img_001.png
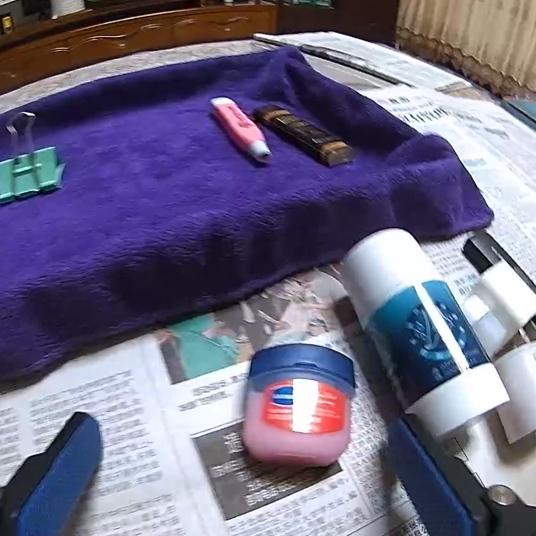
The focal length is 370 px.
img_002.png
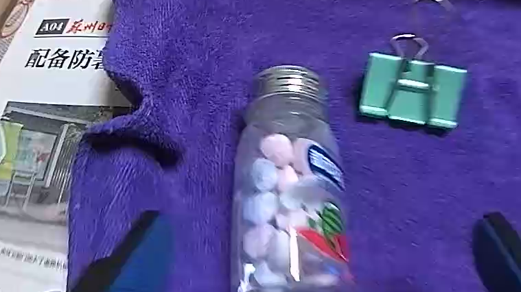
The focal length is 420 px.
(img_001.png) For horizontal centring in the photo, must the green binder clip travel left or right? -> right
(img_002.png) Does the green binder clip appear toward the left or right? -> right
